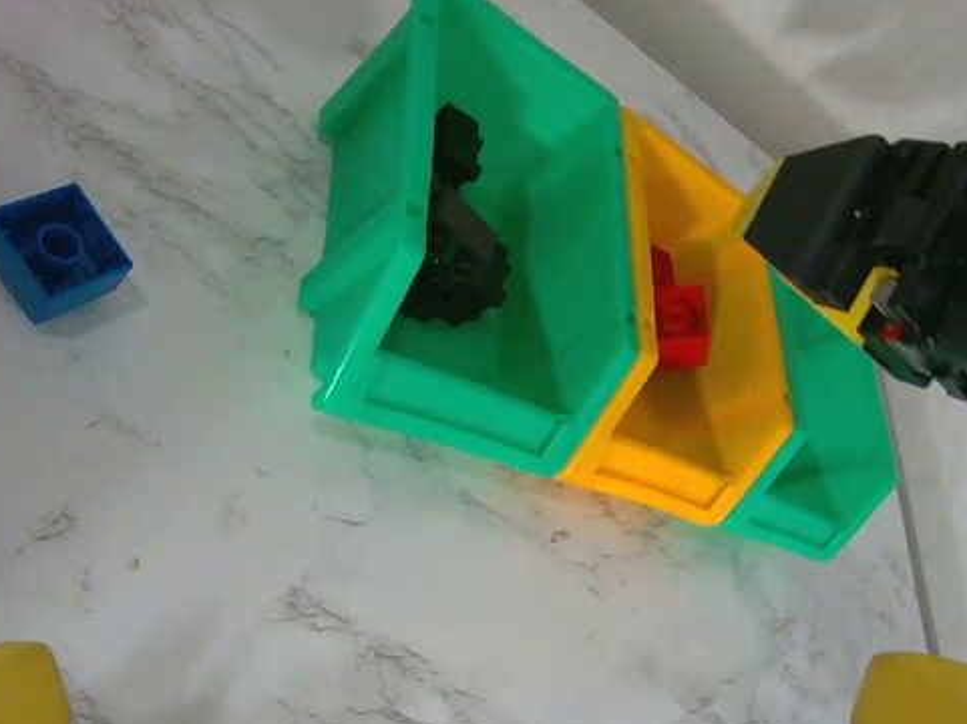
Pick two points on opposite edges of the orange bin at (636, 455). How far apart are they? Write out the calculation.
True size ≈ 18.2 cm
Edge pixels: (667, 512), (723, 183)
Size in pixels = √((723 - 667)² + (512 - 183)²) = 334 px
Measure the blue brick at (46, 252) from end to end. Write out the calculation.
True size ≈ 3.6 cm
Edge pixels: (4, 282), (100, 216)
Size in pixels = √((100 - 4)² + (282 - 216)²) = 116 px
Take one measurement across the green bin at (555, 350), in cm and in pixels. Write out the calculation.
True size ≈ 18.4 cm
Edge pixels: (454, 447), (504, 16)
Size in pixels = √((504 - 454)² + (447 - 16)²) = 434 px
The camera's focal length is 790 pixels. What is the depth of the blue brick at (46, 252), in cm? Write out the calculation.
Depth = focal length × true size / size in pixels = 790 × 3.6 / 116 = 24.5 cm
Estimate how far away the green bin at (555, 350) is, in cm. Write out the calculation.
Depth = focal length × true size / size in pixels = 790 × 18.4 / 434 = 33.5 cm
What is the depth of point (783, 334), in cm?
41.2
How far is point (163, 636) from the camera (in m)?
0.252
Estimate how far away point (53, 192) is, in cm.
24.3
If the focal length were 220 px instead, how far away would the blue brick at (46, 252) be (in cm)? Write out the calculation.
Depth = focal length × true size / size in pixels = 220 × 3.6 / 116 = 6.8 cm
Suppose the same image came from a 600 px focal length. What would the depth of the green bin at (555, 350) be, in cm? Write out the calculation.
Depth = focal length × true size / size in pixels = 600 × 18.4 / 434 = 25.4 cm
